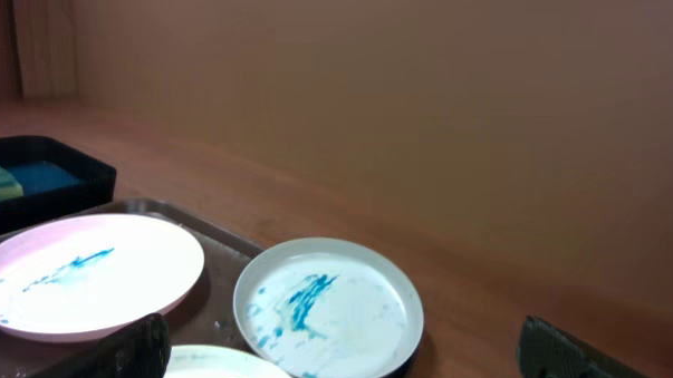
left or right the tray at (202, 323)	left
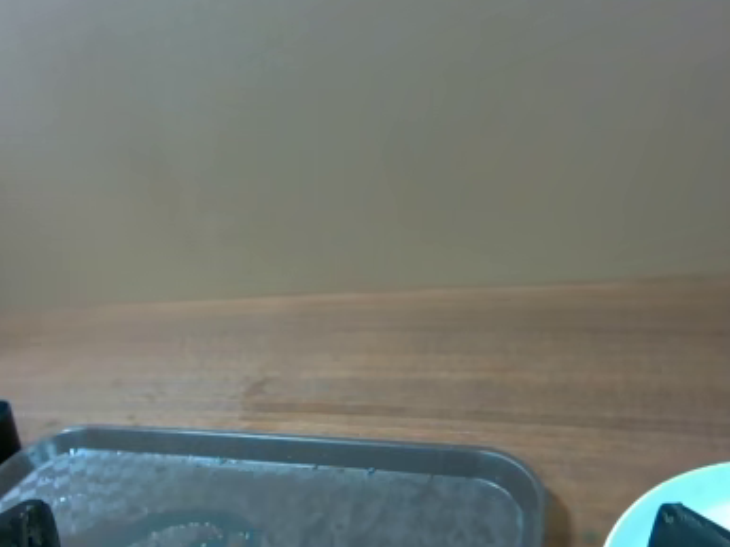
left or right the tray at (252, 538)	left
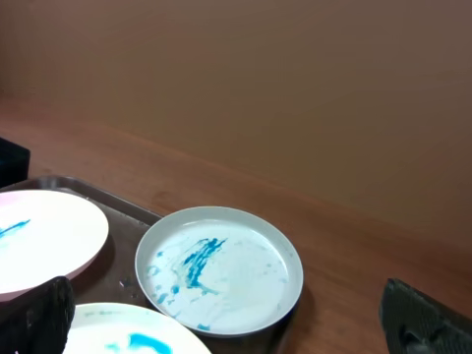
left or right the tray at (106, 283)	left
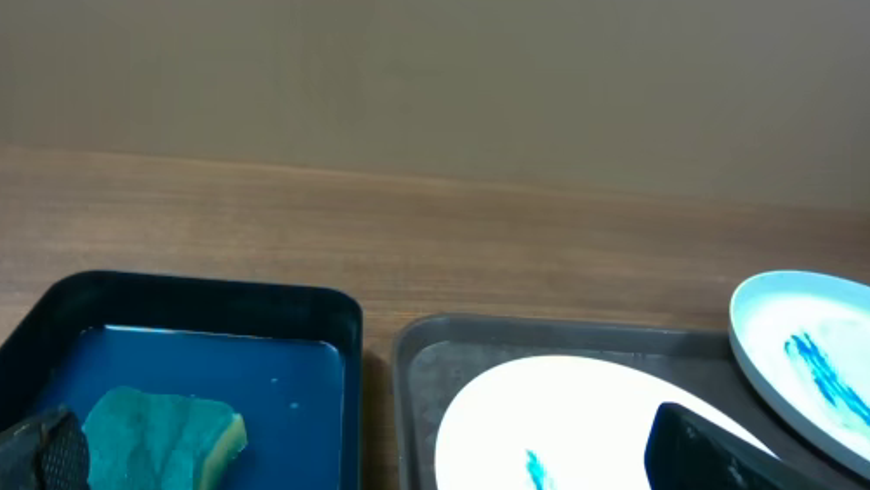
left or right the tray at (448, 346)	right
